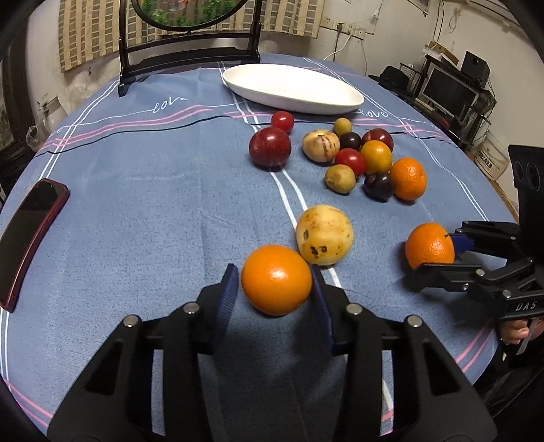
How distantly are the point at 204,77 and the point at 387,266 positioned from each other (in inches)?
18.54

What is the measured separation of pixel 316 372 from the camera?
0.09 m

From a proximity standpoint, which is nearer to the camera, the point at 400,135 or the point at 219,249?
the point at 219,249

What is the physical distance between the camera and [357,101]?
0.31 meters

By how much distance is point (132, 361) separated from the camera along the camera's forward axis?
4.2 cm

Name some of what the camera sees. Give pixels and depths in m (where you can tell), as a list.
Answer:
- yellow speckled pear-like fruit (325, 235): 0.117 m
- dark-red phone (29, 235)
- large dark-red fruit (270, 147): 0.171 m
- dark plum (378, 186): 0.172 m
- bench (136, 204): 0.146 m

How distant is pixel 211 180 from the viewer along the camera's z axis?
172 mm

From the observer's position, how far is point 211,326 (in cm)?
6.5

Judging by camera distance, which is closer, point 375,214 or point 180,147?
point 375,214

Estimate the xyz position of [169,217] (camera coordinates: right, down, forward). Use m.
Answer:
(-0.076, 0.001, 0.143)

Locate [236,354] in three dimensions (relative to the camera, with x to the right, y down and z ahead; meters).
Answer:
(-0.019, 0.074, 0.093)

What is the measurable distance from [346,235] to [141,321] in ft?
0.38

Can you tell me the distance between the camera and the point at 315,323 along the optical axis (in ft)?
0.35

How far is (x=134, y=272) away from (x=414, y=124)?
0.52 metres

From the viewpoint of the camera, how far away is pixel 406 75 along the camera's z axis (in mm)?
918

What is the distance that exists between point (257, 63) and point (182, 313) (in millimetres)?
549

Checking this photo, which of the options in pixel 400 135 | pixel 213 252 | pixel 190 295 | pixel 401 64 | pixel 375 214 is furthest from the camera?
pixel 401 64

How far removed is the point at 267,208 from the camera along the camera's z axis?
16.0cm
